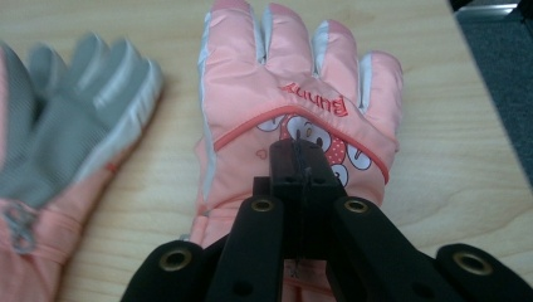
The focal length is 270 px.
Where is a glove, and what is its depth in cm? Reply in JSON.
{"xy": [287, 88], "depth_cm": 12.3}
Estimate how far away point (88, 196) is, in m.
0.165
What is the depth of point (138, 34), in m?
0.266
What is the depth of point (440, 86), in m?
0.188
